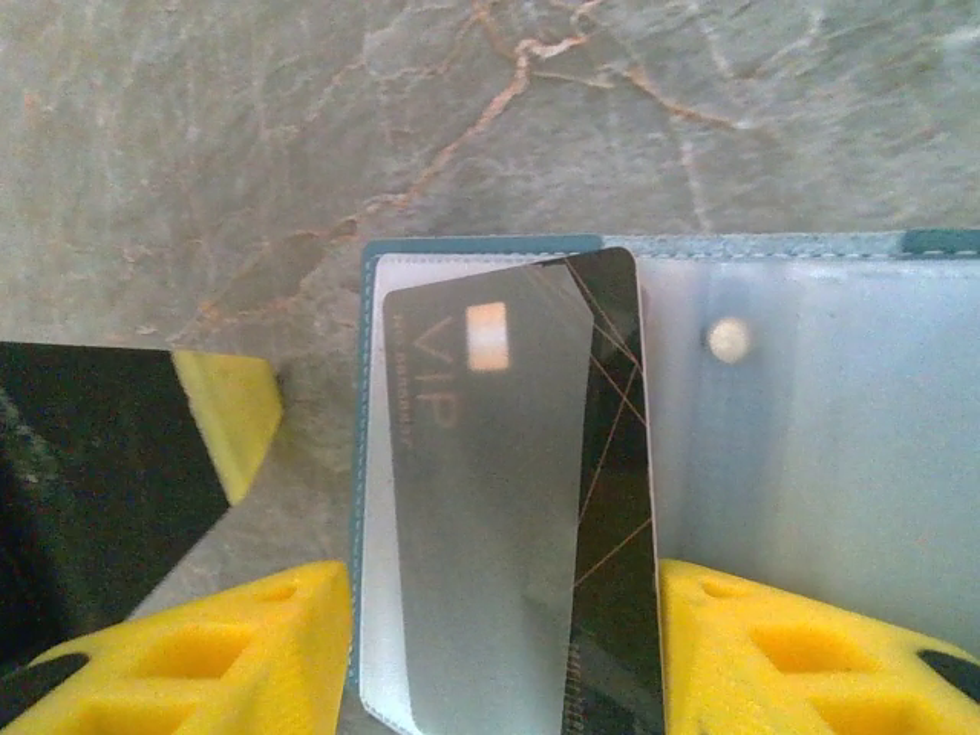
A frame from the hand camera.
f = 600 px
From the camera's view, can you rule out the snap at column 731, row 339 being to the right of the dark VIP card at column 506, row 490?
no
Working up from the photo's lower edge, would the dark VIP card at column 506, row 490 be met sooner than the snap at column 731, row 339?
yes
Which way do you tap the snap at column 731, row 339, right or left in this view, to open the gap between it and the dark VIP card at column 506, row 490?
right
